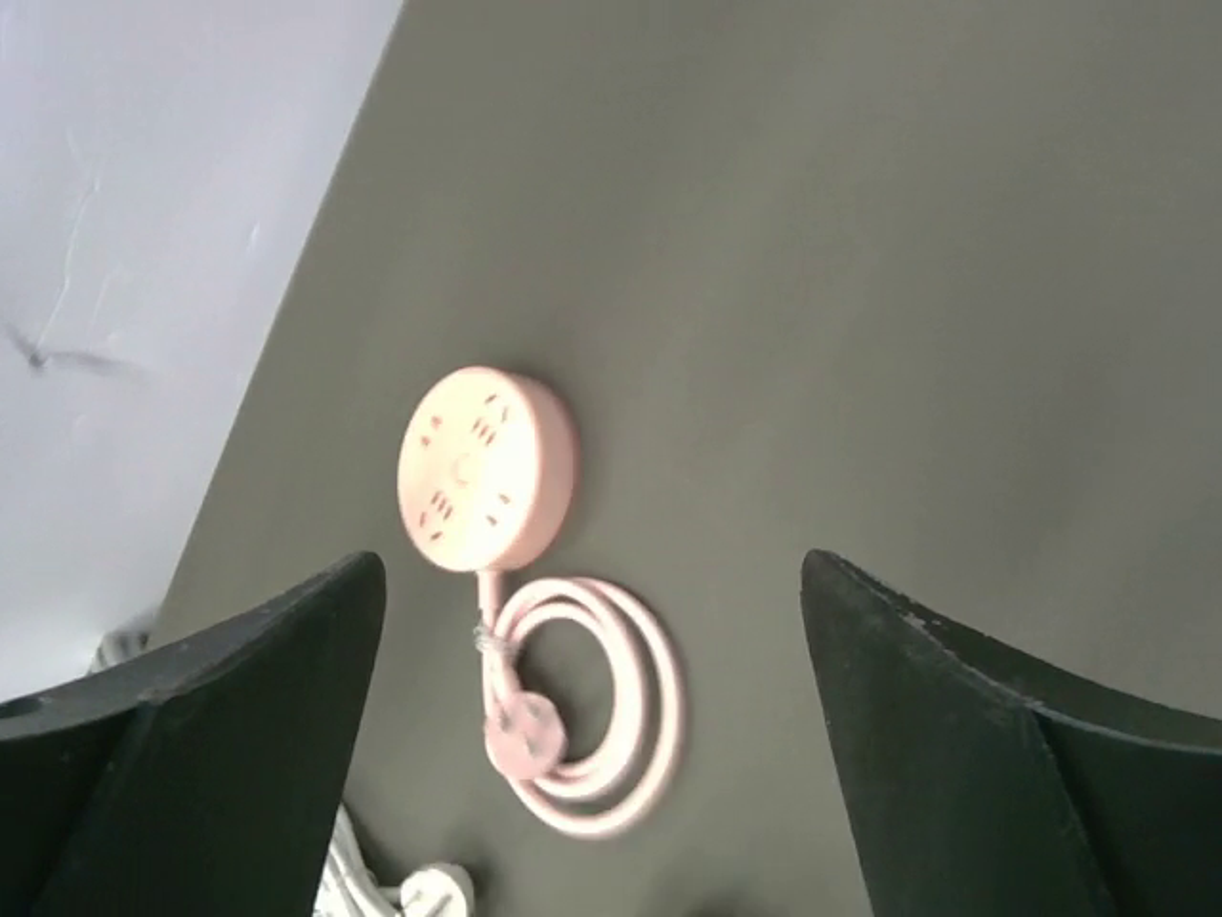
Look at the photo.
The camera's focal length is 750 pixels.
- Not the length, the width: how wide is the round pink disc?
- The true width of the round pink disc is 3.6 centimeters.
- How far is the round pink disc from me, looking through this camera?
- The photo places the round pink disc at a depth of 33.6 centimeters.
